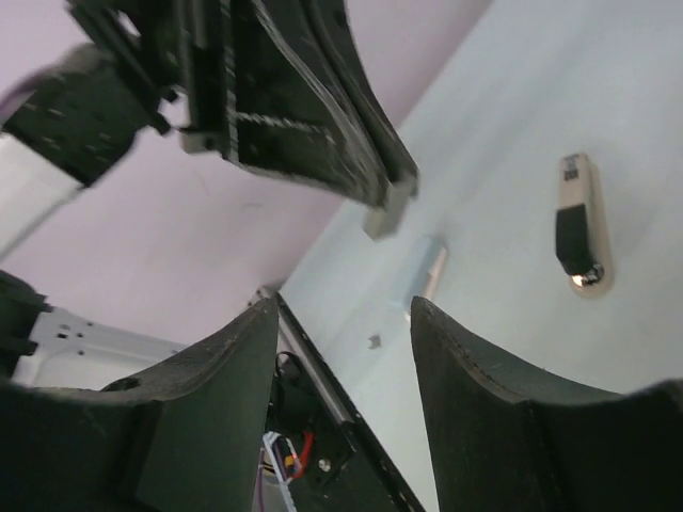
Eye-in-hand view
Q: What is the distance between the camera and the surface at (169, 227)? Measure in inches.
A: Looks like 26.8 inches.
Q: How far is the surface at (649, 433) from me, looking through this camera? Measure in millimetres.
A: Around 36 millimetres.
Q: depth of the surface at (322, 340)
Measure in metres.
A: It's 0.625 metres away.
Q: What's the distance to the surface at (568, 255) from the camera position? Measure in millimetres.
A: The depth is 364 millimetres.
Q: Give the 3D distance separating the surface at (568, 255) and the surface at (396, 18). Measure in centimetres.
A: About 56.0 centimetres apart.
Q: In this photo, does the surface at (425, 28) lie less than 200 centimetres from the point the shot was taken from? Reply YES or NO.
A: YES
